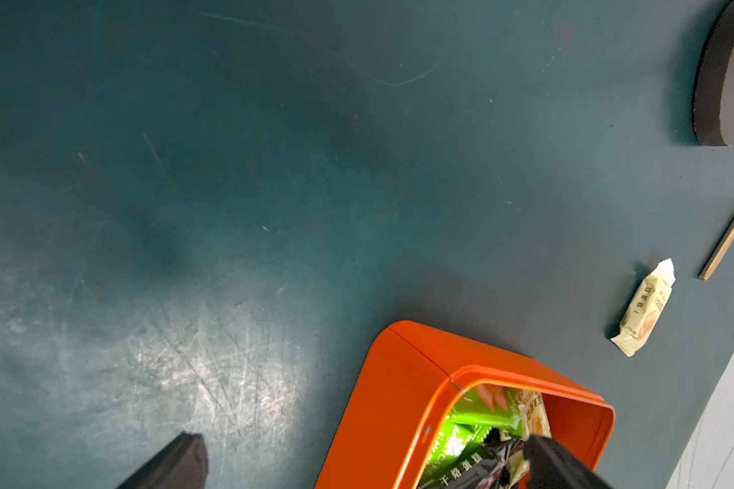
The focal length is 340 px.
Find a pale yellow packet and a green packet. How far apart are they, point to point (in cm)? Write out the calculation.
Pale yellow packet: at (651, 296), depth ≈ 32.1 cm
Green packet: at (490, 408), depth ≈ 18.5 cm
Gap in the image plane ≈ 20.8 cm
Depth gap = 32.1 - 18.5 = 13.6 cm
Total distance = sqrt(gap in the image plane^2 + depth gap^2) = sqrt(20.8^2 + 13.6^2) = 24.9 cm
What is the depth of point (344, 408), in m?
0.188
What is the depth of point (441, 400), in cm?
14.5
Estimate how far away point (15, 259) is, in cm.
10.7
